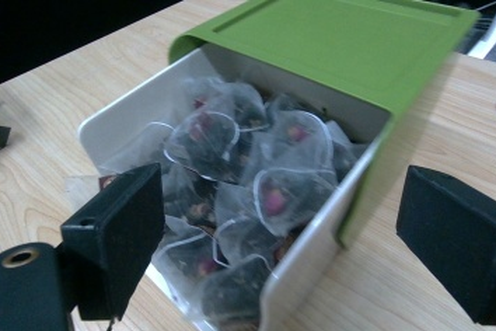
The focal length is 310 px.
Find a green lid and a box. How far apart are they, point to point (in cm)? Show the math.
Green lid: pixel (369, 46), depth ≈ 17.3 cm
Box: pixel (350, 53), depth ≈ 16.9 cm
Offset in the image plane ≈ 1.3 cm
Depth offset = 17.3 - 16.9 = 0.4 cm
Total distance = sqrt(offset in the image plane^2 + depth offset^2) = sqrt(1.3^2 + 0.4^2) = 1.4 cm
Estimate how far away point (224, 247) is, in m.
0.149
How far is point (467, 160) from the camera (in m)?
0.272
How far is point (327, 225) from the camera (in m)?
0.130
